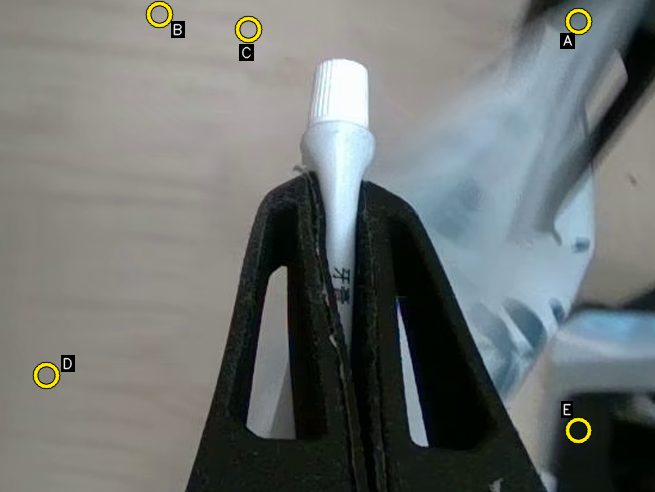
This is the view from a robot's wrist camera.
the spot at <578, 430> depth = 769 mm
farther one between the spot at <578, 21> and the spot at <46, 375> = the spot at <46, 375>
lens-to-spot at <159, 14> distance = 302 mm
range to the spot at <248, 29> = 301 mm
